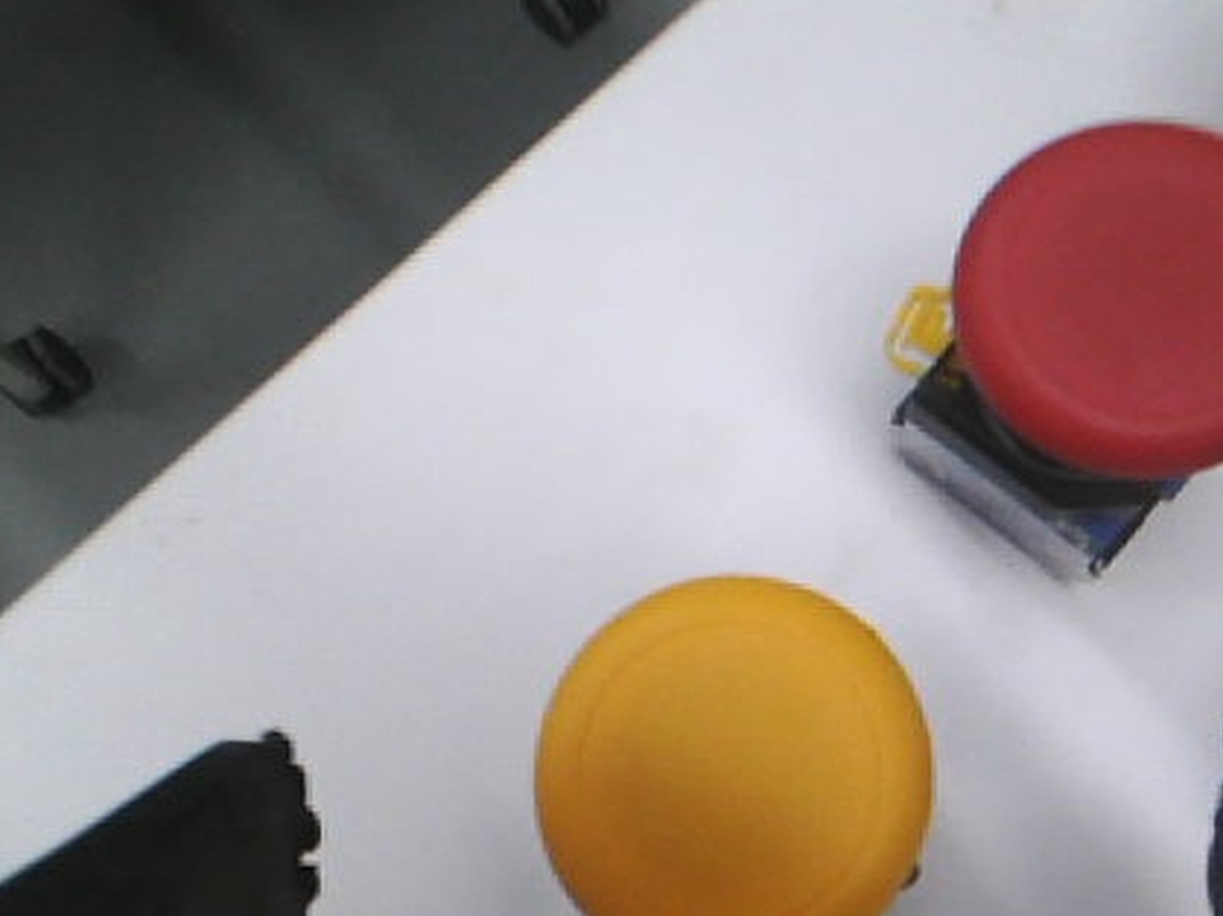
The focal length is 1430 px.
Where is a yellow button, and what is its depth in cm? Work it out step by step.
Pixel: (737, 759)
Edges: (538, 778), (929, 778)
Apparent size = 929 - 538 = 391 px
Actual size ≈ 3.7 cm
Depth = focal length · actual size / apparent size = 1430 · 3.7 / 391 = 13.5 cm
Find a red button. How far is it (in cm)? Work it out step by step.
Pixel: (1145, 272)
Edges: (1145, 123), (1145, 476)
Apparent size = 476 - 123 = 353 px
Actual size ≈ 3.7 cm
Depth = focal length · actual size / apparent size = 1430 · 3.7 / 353 = 15.0 cm
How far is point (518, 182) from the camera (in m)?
0.229
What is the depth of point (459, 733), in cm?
21.2
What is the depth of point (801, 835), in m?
0.133
